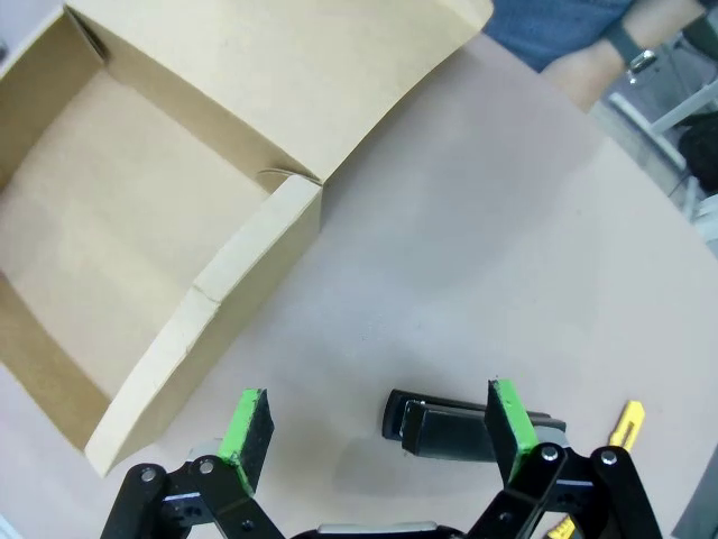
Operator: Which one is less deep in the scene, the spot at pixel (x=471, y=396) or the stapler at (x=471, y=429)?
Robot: the stapler at (x=471, y=429)
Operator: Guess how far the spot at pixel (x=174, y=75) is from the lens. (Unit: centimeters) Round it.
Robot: ~19 cm
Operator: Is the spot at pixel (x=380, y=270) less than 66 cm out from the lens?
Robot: yes
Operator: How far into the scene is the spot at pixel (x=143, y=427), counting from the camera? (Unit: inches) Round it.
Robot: ~7 in
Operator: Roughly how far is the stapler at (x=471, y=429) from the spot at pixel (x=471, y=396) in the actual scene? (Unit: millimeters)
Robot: ~54 mm
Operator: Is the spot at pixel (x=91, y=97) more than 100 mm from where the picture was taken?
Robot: yes
